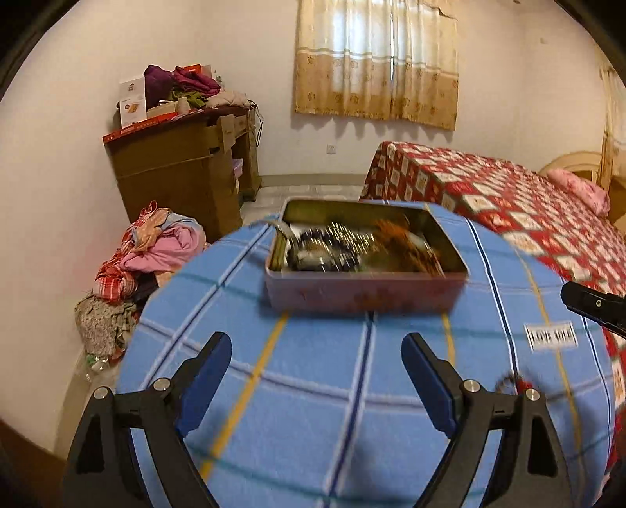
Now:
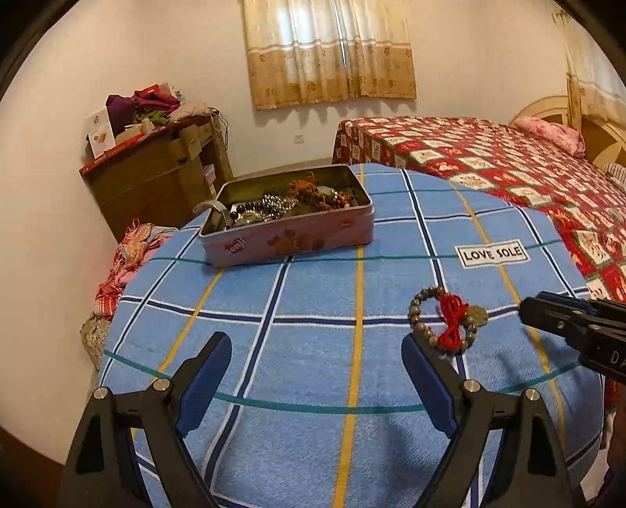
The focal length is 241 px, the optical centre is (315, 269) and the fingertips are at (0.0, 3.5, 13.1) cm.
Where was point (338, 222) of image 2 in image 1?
[433, 289]
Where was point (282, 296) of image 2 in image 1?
[371, 371]
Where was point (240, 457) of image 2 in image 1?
out of view
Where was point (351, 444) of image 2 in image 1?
out of view
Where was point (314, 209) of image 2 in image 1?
[404, 263]
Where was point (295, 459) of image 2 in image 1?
out of view
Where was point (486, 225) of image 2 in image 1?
[546, 302]
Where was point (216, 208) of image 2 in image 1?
[281, 231]
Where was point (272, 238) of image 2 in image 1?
[361, 294]
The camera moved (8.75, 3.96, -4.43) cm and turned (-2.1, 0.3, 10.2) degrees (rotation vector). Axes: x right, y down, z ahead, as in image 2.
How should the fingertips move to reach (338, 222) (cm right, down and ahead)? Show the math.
Match in image 1: (433, 289)
Lens distortion: too large to triangulate
Depth by eye ≈ 25.0 cm
Right of the camera = (x − centre x) × depth / focal length = (338 − 315) × 25.0 / 241 = 2.4 cm
Down from the camera = (y − centre y) × depth / focal length = (222 − 269) × 25.0 / 241 = -4.9 cm
Offset = (right, down, depth) − fingertips = (2.4, -4.9, 25.0) − (0.0, 3.5, 13.1) = (2.4, -8.4, 11.9) cm
Would closing now pinch that exact spot? no
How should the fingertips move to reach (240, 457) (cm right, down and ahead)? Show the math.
Match in image 1: out of view, so can't triangulate
Depth by eye ≈ 11.1 cm
Right of the camera ≈ -4.7 cm
Down from the camera ≈ 11.8 cm
Offset = (right, down, depth) − fingertips = (-4.7, 11.8, 11.1) − (0.0, 3.5, 13.1) = (-4.7, 8.3, -2.0) cm
Would closing now pinch that exact spot? no
